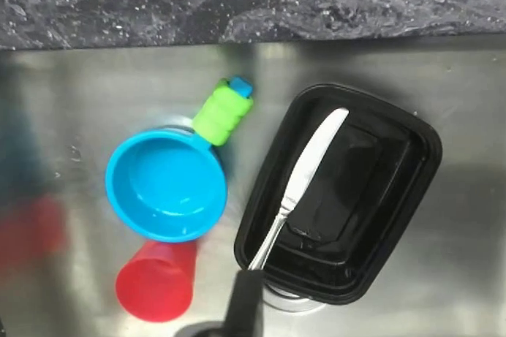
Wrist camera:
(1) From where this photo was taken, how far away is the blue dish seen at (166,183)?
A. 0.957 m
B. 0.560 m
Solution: B
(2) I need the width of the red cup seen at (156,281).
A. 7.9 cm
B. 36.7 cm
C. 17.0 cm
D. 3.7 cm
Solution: A
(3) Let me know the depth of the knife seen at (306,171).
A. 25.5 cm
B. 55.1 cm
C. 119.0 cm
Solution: B
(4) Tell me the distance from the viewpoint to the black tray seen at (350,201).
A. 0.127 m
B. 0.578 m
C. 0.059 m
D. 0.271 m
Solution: B
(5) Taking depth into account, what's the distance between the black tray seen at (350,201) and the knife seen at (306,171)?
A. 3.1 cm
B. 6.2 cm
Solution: B
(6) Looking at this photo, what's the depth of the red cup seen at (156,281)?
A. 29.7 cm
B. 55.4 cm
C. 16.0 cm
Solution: B
